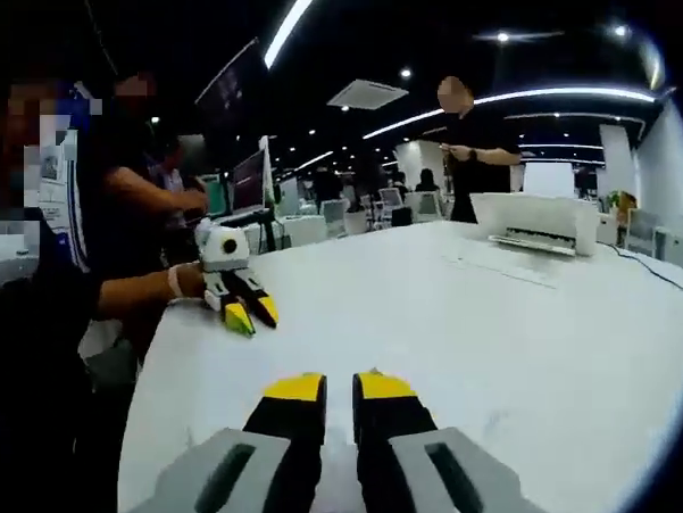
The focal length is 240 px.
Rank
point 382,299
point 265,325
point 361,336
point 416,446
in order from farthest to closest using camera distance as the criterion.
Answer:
point 265,325
point 382,299
point 361,336
point 416,446

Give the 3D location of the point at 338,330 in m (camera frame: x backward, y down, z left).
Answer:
(-0.229, 0.073, 0.003)

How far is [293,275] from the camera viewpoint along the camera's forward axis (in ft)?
1.320

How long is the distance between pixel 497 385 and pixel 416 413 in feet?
0.290

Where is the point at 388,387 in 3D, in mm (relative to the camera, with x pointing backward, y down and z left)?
(-86, 53, -19)

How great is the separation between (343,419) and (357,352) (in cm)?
6.5

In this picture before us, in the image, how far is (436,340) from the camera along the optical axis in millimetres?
169

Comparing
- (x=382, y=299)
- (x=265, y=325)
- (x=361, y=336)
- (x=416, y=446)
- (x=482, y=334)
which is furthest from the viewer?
(x=265, y=325)

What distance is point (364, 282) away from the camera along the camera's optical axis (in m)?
0.297

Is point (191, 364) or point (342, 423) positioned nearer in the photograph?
point (342, 423)

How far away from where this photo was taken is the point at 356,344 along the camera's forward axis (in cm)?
20.2

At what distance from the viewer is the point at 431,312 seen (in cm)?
20.0

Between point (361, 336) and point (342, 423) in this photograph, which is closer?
point (342, 423)

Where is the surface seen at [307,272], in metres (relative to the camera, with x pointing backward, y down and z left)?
(-0.395, 0.026, 0.057)

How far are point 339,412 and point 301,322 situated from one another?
13.5 centimetres

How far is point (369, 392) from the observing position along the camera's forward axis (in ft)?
0.272

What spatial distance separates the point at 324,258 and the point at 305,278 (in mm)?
61

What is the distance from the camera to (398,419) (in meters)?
0.066

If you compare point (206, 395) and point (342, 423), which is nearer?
point (342, 423)

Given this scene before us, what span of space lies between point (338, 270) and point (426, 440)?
311mm

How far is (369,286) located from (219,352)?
21.2cm

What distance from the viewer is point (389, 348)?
183 mm

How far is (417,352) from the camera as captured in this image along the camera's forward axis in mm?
167
